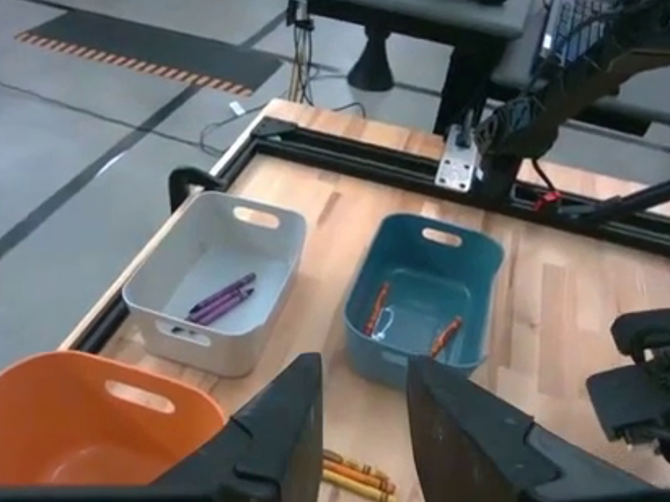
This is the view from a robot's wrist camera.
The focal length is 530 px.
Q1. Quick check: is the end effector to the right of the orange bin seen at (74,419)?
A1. Yes.

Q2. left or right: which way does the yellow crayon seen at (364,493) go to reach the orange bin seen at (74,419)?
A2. Left.

